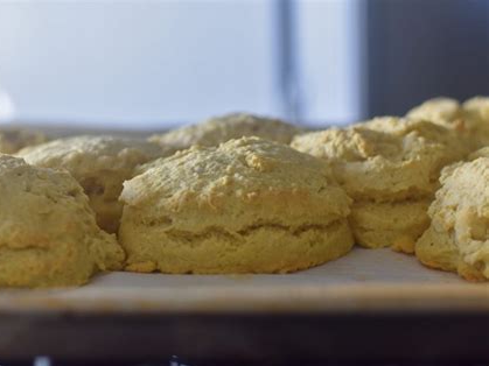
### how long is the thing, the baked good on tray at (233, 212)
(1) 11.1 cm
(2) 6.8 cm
2

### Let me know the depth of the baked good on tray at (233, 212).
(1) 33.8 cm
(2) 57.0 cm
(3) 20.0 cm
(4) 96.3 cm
1

